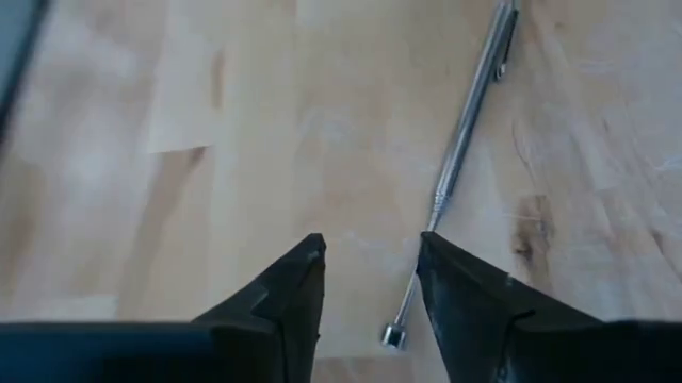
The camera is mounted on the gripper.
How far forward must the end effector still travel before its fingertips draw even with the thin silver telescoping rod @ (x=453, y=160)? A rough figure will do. About 2 inches.
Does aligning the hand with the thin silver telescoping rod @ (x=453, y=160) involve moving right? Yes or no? Yes.
